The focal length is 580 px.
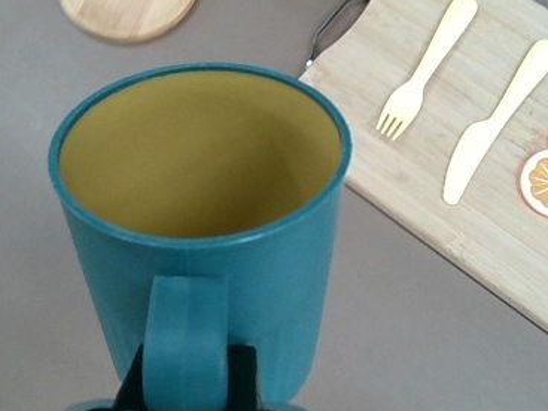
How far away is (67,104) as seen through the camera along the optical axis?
50.6 cm

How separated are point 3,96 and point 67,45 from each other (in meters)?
0.075

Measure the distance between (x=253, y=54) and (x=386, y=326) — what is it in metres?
0.263

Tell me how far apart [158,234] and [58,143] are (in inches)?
2.21

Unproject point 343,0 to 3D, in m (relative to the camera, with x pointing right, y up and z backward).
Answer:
(0.064, 0.192, -0.540)

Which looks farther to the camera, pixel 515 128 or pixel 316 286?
pixel 515 128

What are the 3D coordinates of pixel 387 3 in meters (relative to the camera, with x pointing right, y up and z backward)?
(0.102, 0.182, -0.520)

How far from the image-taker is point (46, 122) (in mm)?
502

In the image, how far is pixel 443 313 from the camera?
18.26 inches

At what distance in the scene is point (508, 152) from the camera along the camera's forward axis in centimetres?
48.3

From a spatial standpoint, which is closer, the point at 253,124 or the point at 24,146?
the point at 253,124

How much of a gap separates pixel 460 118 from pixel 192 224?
353 millimetres

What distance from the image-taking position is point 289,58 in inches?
20.59

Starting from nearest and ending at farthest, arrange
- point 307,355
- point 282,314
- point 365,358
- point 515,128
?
point 282,314
point 307,355
point 365,358
point 515,128

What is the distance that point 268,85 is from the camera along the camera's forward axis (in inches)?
6.71

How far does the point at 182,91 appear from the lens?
0.173 meters

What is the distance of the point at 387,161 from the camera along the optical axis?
0.480 m

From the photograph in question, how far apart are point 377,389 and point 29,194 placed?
32.6cm

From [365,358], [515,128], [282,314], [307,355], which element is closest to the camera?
[282,314]

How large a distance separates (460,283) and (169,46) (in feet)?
1.069

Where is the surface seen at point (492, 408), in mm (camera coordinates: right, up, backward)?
(161, -151, -446)

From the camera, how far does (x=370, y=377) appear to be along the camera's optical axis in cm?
44.9
